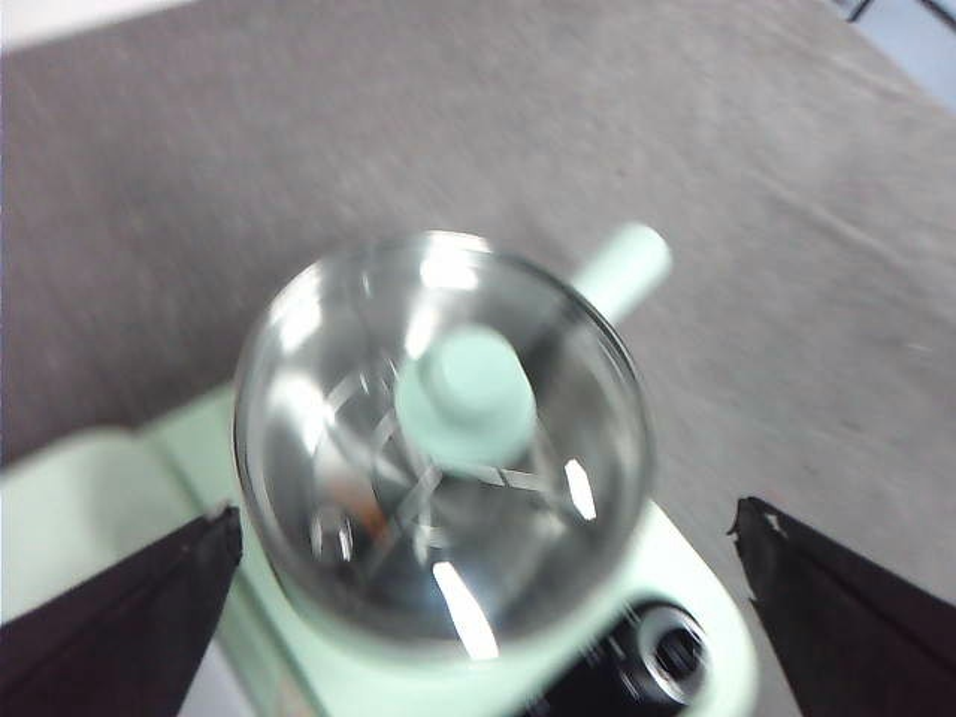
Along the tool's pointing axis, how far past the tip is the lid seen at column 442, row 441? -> 9.7 centimetres from the fingertips.
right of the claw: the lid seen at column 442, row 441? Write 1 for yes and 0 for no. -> 0
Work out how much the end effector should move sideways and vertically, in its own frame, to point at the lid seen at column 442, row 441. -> Move 1.6 centimetres to the left and 3.4 centimetres down.
